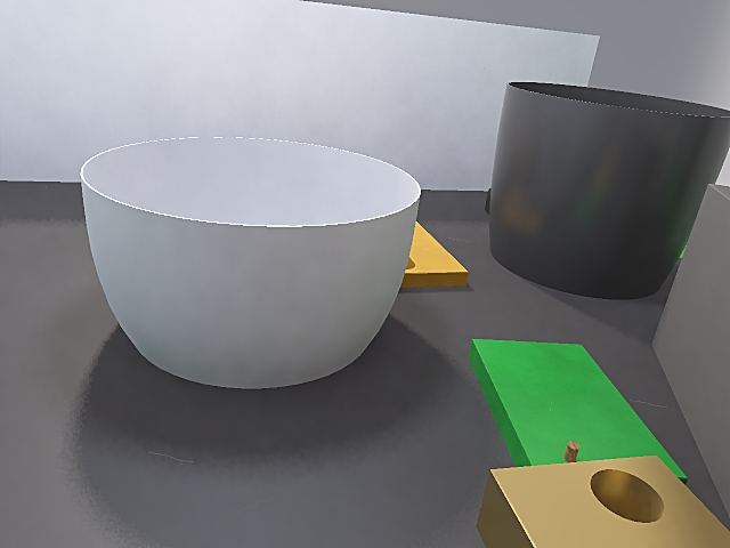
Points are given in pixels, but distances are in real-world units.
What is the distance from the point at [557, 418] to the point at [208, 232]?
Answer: around 0.212 m
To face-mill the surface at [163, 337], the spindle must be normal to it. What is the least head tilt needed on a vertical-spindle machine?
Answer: around 76 degrees
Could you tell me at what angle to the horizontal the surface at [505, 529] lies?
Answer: around 90 degrees
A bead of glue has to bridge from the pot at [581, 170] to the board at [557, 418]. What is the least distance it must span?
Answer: around 0.121 m
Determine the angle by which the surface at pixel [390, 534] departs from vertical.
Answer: around 90 degrees
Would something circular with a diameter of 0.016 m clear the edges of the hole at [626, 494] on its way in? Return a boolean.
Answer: true
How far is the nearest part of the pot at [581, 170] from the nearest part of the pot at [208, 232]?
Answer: around 0.141 m
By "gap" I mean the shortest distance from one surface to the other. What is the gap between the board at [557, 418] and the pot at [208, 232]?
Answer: around 0.059 m
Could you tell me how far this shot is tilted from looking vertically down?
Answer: around 66 degrees
